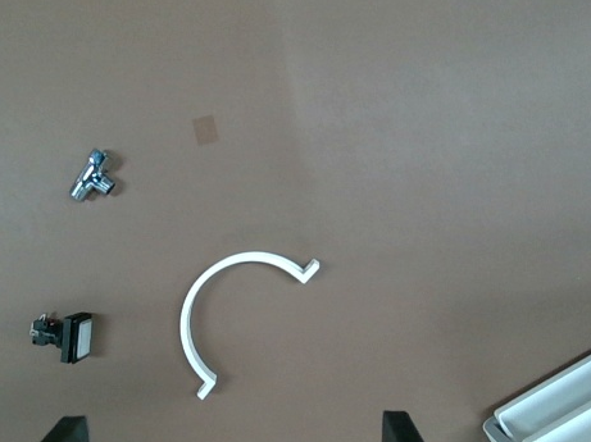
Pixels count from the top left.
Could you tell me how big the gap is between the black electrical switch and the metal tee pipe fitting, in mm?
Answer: 123
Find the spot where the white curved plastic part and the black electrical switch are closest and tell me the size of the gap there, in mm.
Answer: 99
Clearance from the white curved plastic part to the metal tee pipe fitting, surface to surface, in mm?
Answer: 136
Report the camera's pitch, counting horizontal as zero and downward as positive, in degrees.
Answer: 86
